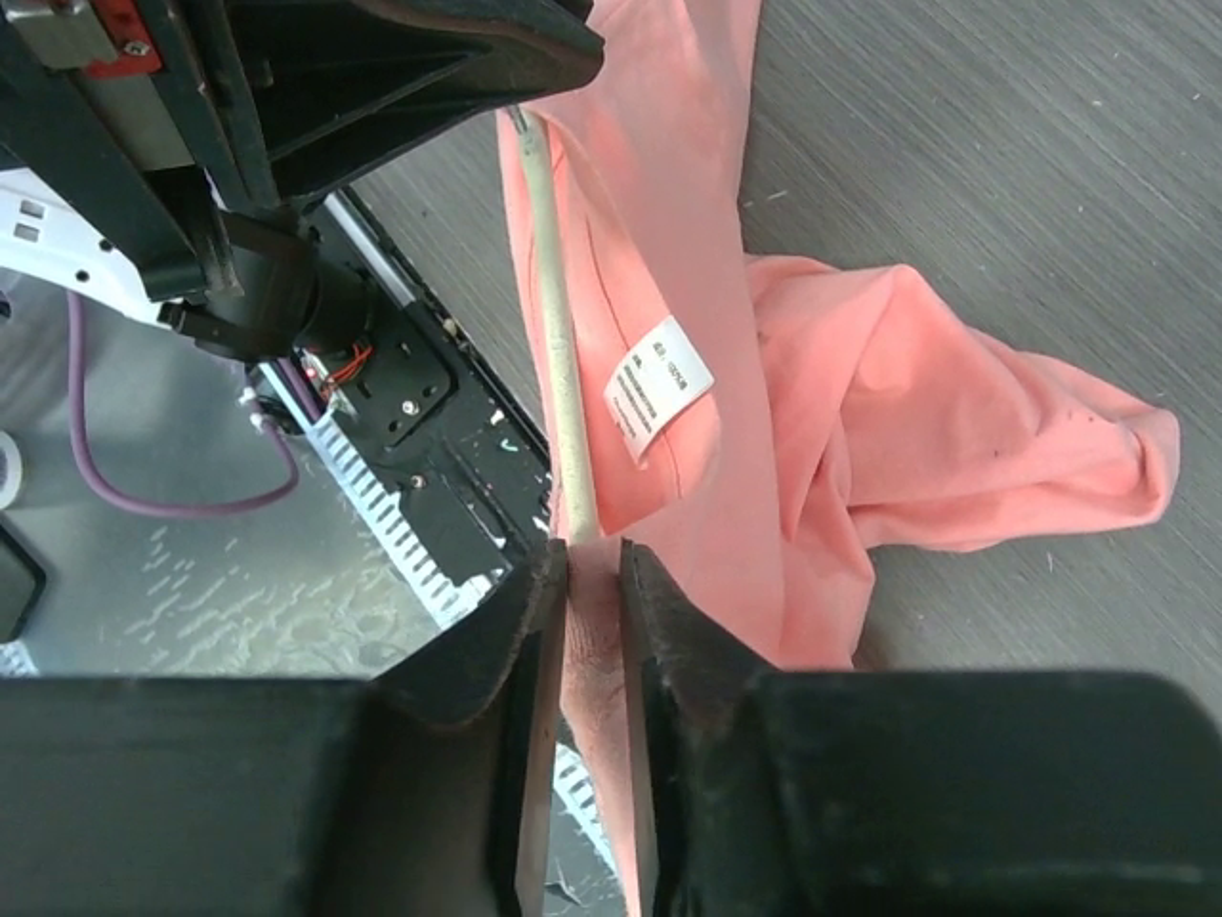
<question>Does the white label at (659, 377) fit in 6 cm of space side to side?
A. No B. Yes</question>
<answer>B</answer>
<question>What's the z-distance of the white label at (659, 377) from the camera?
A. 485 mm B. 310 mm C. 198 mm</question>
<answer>C</answer>
